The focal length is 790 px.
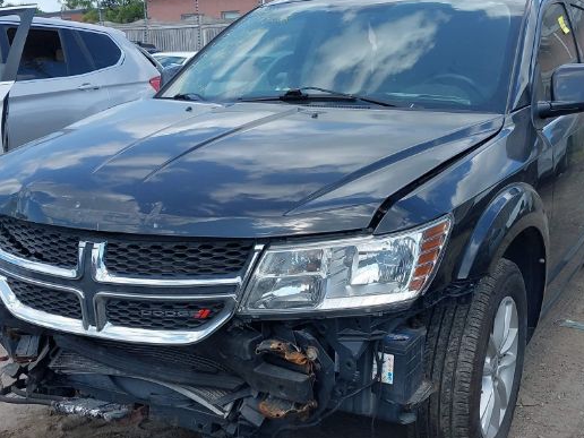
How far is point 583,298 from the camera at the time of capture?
528 cm

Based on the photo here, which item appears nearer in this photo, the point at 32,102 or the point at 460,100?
the point at 460,100

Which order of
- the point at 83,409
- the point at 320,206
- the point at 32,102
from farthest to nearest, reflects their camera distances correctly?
the point at 32,102 > the point at 83,409 > the point at 320,206

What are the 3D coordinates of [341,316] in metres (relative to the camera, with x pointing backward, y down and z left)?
(-2.36, 0.29, -0.15)

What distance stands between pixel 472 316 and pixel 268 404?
2.57ft

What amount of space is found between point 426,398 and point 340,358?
1.27 feet

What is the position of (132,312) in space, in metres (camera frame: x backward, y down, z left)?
(-2.57, 0.30, 0.51)

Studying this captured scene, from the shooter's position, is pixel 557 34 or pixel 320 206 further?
pixel 557 34

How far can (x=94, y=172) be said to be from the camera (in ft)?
9.22

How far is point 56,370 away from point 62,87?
4.84m

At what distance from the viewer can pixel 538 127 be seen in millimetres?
3422

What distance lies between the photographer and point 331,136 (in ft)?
9.78

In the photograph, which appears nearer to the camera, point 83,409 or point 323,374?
point 323,374

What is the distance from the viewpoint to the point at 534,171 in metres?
3.30

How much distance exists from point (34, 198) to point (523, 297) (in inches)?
75.8

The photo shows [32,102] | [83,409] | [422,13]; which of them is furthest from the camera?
[32,102]

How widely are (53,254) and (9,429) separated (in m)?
1.28

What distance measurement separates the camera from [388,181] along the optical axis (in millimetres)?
2548

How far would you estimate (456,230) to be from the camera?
258 cm

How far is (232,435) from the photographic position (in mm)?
2597

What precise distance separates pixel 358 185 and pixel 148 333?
82cm

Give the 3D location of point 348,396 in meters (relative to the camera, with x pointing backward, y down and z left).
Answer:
(-2.49, 0.56, -0.18)

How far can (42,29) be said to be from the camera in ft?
24.2
